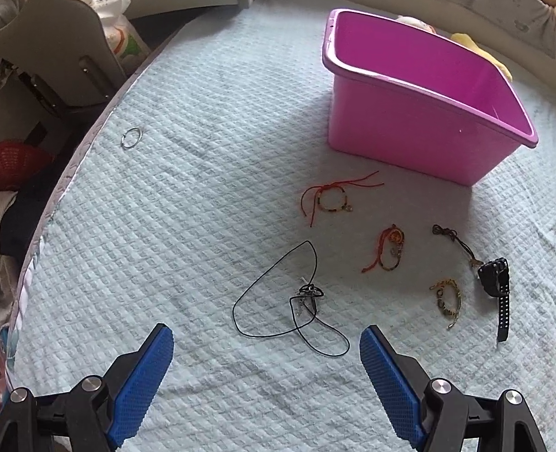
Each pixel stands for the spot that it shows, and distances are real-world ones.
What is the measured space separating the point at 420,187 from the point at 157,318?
1.552ft

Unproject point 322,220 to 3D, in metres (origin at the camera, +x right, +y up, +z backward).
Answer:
(0.066, 0.009, -0.418)

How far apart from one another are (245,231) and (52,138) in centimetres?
122.2

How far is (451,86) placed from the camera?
0.47m

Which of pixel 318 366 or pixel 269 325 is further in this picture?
pixel 269 325

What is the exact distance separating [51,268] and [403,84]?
610 mm

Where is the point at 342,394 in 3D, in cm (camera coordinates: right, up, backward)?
(8.6, -21.6, -31.0)

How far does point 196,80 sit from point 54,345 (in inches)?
23.96

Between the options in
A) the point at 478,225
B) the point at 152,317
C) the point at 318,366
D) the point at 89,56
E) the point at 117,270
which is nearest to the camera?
the point at 318,366

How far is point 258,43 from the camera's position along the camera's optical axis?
2.108 ft

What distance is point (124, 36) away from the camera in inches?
23.26

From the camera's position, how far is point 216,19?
708 millimetres

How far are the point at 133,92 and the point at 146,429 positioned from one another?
0.68m

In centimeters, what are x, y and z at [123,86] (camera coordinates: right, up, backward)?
(-41.1, 39.1, -61.4)

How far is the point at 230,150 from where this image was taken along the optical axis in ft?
1.54

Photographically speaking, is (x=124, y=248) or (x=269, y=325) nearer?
(x=269, y=325)

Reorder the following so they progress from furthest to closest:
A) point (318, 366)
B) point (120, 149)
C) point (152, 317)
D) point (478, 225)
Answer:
point (120, 149) → point (478, 225) → point (152, 317) → point (318, 366)

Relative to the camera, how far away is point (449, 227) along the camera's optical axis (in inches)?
16.39

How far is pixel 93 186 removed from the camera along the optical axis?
0.44 metres

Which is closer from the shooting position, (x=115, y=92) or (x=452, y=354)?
(x=452, y=354)

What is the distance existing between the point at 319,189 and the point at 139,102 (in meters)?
0.45

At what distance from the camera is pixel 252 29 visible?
0.68 meters

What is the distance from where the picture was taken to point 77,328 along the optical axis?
1.100 feet
